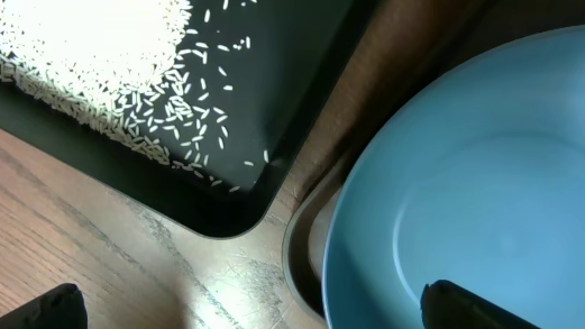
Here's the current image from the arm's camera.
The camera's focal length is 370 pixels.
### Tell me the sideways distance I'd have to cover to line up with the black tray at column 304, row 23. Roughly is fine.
right by 3 centimetres

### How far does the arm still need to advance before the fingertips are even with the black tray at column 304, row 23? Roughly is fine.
roughly 13 centimetres

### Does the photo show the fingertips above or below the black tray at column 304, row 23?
below

